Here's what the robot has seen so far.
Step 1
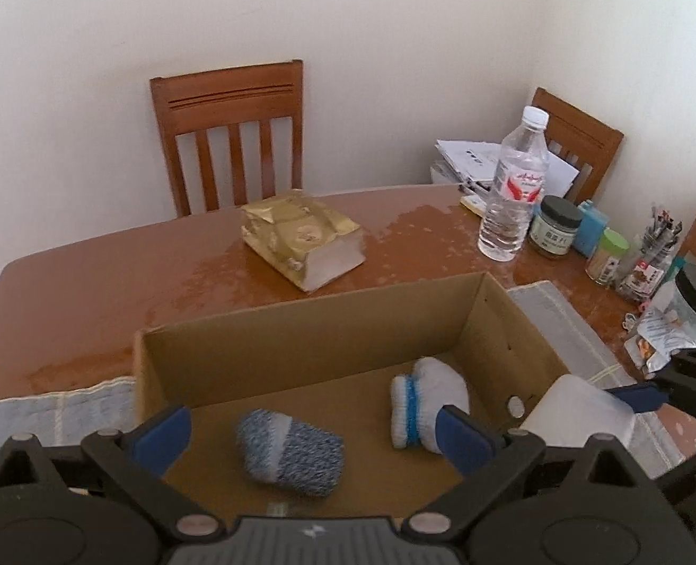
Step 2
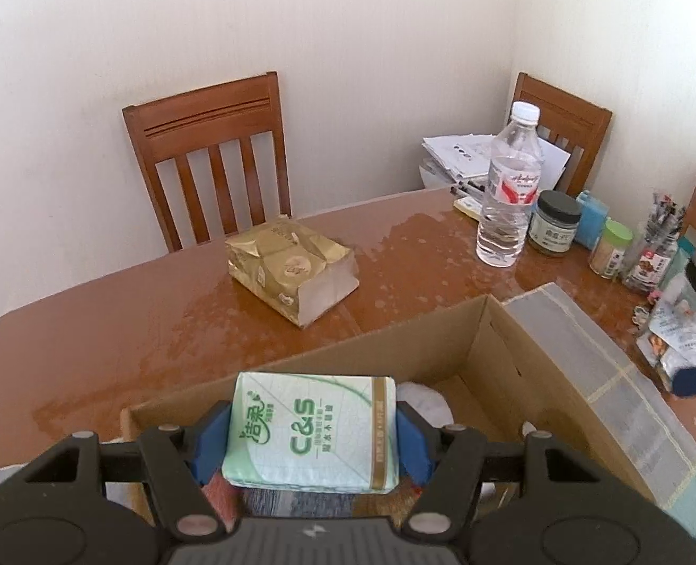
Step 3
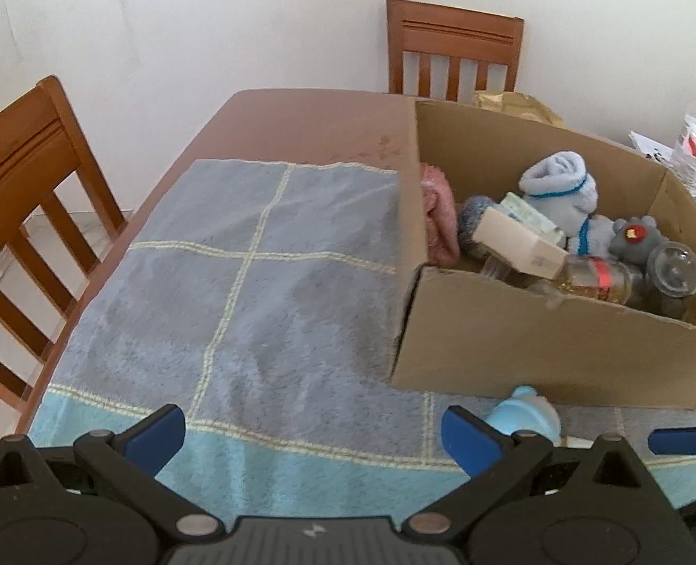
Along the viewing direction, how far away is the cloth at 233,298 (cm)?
28 centimeters.

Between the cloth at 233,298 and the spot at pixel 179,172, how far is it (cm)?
22 centimeters.

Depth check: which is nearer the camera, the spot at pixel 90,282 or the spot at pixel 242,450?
The spot at pixel 242,450.

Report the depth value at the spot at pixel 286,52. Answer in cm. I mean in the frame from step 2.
87 centimeters.

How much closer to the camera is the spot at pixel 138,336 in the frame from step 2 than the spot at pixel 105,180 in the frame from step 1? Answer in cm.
48 centimeters.

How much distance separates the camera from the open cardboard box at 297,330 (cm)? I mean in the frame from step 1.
29 centimeters.

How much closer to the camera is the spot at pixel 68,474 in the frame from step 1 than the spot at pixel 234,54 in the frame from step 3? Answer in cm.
92 centimeters.

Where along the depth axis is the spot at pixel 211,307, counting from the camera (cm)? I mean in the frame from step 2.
43 centimeters.

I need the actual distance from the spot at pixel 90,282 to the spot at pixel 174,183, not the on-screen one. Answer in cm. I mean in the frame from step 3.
15 centimeters.

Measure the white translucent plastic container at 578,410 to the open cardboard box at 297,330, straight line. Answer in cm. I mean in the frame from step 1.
20 centimeters.

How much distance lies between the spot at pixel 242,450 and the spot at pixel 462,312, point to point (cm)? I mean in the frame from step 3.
14 centimeters.

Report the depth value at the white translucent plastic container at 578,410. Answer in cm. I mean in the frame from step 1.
18 centimeters.

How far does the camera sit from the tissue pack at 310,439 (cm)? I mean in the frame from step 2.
12 centimeters.

